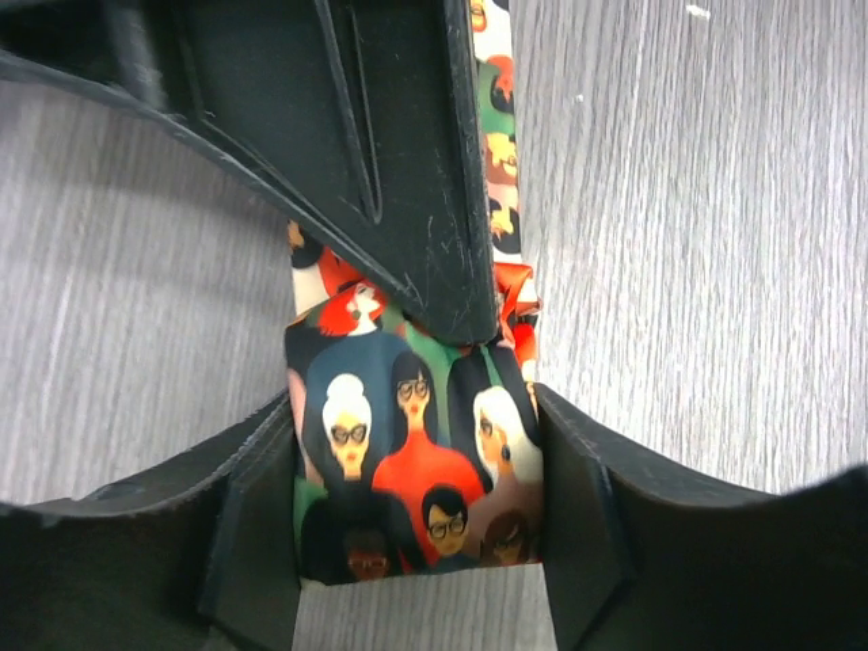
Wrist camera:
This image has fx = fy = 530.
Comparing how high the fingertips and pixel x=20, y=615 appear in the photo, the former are higher.
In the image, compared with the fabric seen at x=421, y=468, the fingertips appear higher.
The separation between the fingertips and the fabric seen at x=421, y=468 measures 1.7 inches.
